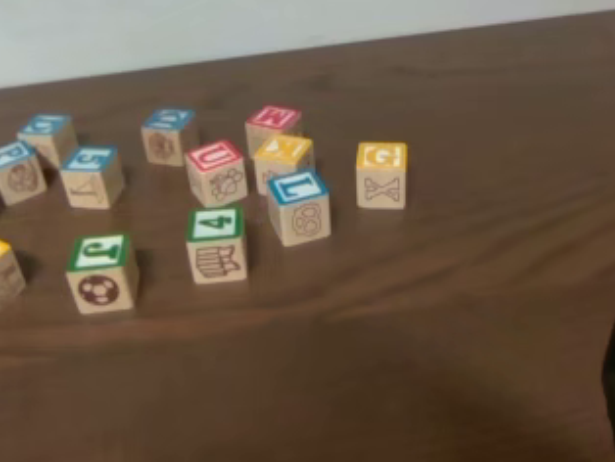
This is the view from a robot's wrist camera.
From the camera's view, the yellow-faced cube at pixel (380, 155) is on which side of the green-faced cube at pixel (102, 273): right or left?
Right

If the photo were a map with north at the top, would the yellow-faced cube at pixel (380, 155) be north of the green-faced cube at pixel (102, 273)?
Yes

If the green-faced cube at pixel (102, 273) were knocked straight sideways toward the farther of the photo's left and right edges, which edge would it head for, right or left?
Right

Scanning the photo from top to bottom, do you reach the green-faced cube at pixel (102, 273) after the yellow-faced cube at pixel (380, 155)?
Yes

